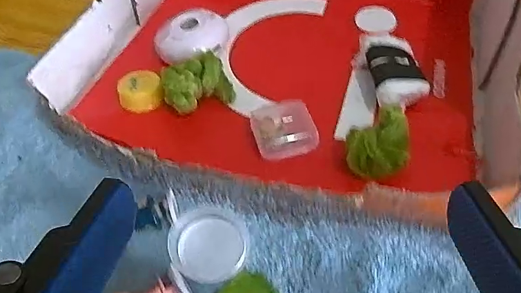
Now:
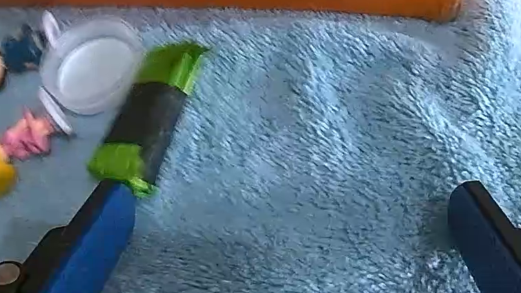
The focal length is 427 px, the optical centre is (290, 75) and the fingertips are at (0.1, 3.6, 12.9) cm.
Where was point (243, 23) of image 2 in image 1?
[329, 228]
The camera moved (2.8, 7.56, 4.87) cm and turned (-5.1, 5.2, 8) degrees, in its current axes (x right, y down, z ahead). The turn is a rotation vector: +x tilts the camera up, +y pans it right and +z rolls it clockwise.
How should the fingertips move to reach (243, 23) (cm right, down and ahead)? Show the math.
Match in image 1: (329, 228)
Lens distortion: small
Without the rotation = (329, 228) rotated by (5.1, -5.2, -8) degrees = (307, 182)
Parallax in y = 182 - 23 = 159 px
Pixels from centre = 182 - 75 = 107 px
Depth = (focal length * move down - pixels from centre * move ahead) / parallax = (427 * 7.56 - 107 * 4.87) / 159 = (3228.12 - 521.09) / 159 = 2707.03 / 159 = 17.0 cm
Right of the camera = (x - centre x) * depth / focal length = (243 - 290) * 17.0 / 427 = -1.9 cm
Down from the camera = (y - centre y) * depth / focal length = (23 - 75) * 17.0 / 427 = -2.1 cm
From the fingertips = (right, down, depth) - fingertips = (-1.9, -2.1, 17.0) - (0.1, 3.6, 12.9) = (-2.0, -5.7, 4.1) cm
Between the fingers? no
